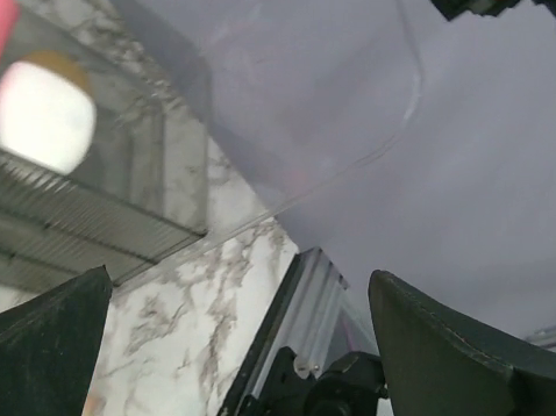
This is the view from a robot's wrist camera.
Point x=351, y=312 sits 74.0 centimetres from the camera.
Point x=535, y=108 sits 54.3 centimetres from the camera.
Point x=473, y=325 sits 9.6 centimetres from the camera.
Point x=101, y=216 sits 26.9 centimetres from the camera.
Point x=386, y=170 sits 63.6 centimetres from the camera.
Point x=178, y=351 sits 44.4 centimetres from the camera.
